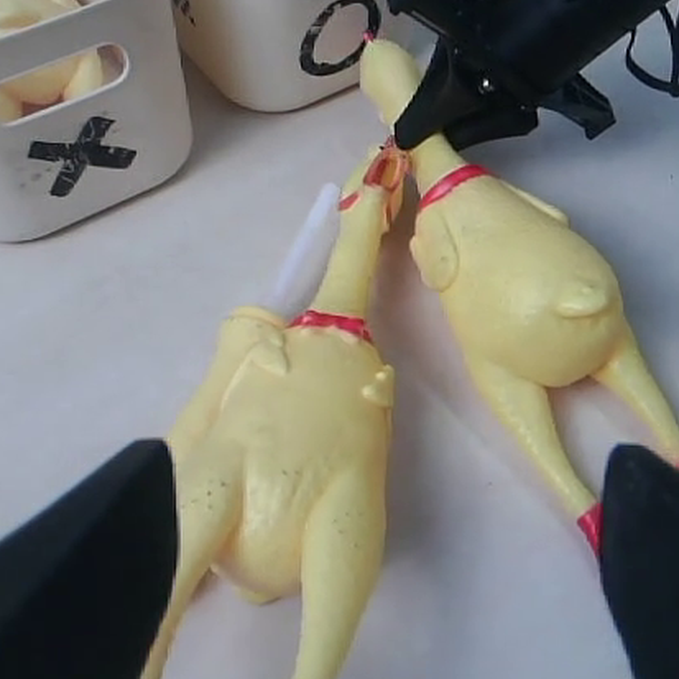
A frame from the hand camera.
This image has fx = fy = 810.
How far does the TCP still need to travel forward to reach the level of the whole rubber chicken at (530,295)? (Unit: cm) 26.3
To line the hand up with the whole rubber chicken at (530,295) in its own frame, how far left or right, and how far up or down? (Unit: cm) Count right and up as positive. (6.9, -7.1)
